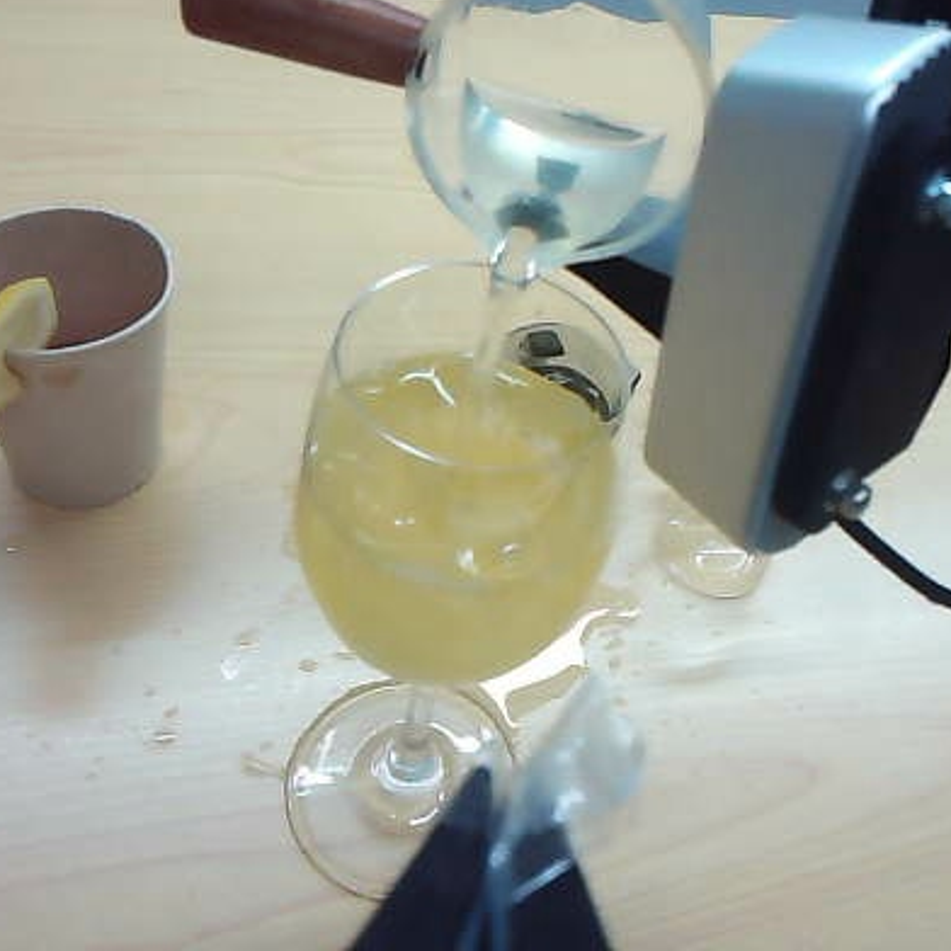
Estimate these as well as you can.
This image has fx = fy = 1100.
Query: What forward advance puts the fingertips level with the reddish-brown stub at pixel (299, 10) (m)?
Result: Roughly 0.158 m ahead of the tips.
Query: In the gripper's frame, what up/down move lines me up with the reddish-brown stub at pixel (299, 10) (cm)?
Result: It's 3.6 cm up.
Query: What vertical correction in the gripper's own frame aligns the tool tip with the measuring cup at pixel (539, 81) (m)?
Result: The gripper should go 0.025 m up.
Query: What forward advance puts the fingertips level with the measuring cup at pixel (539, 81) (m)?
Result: Roughly 0.148 m ahead of the tips.
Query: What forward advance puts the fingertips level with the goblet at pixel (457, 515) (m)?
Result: Roughly 0.130 m ahead of the tips.
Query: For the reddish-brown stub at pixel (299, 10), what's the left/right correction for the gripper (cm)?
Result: Probably 5.3 cm left.
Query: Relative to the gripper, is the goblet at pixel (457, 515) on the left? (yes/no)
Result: yes
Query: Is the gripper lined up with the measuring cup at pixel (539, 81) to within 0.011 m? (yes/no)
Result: no
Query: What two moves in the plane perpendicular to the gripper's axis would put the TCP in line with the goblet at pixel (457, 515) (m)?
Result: Move the gripper 0.026 m left and 0.065 m down.
